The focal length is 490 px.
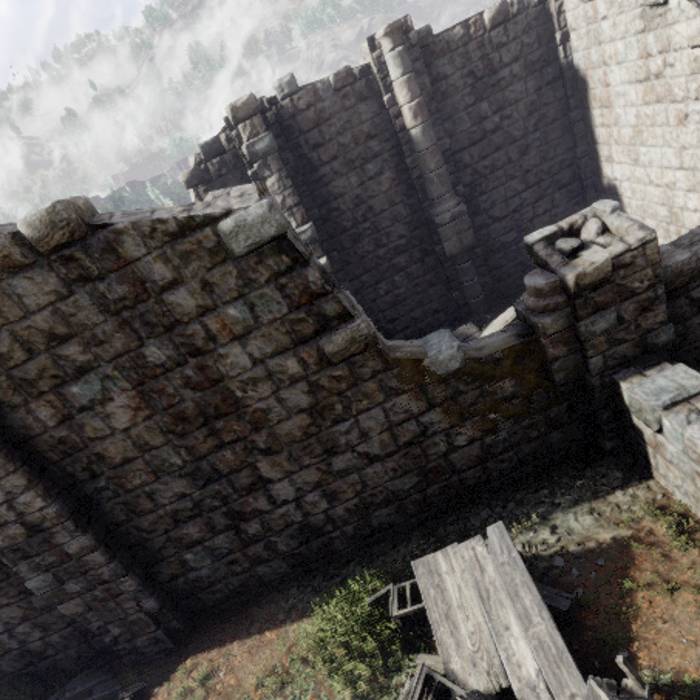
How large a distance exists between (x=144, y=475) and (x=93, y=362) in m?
1.91

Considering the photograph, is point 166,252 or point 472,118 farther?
point 472,118

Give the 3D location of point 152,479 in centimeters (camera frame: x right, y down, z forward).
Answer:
(-304, 205, 779)

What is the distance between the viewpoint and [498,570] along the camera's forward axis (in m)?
5.88

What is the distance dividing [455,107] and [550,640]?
1413cm

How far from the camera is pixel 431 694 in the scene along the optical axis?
5363mm

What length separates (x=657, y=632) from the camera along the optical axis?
5110 mm

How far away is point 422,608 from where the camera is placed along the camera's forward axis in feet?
20.7

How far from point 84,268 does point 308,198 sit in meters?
9.52

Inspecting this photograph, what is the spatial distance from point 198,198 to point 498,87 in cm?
914

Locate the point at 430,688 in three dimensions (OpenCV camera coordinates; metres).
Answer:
(0.99, 4.16, 5.57)

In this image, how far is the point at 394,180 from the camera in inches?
610

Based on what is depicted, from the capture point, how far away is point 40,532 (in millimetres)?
7498

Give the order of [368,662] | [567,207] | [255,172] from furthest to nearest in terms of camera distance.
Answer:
[567,207] → [255,172] → [368,662]

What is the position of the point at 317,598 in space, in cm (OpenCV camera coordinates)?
(-50, 393, 745)

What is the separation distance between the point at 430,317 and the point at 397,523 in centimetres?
978

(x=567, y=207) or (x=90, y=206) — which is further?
(x=567, y=207)

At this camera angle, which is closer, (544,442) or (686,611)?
(686,611)

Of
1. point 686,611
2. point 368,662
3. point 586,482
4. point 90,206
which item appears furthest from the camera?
point 586,482

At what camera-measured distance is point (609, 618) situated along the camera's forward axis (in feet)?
18.0

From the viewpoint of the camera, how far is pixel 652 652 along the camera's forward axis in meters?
4.94

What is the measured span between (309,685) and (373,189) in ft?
43.2

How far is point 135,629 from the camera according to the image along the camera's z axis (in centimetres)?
835
